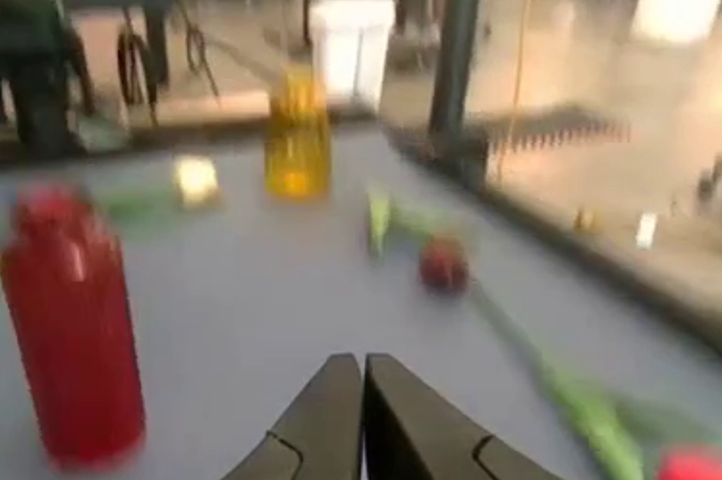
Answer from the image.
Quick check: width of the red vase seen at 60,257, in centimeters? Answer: 4.7 cm
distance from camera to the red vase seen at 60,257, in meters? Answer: That's 0.252 m.
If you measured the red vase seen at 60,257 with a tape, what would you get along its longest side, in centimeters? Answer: Estimated 13.4 cm.
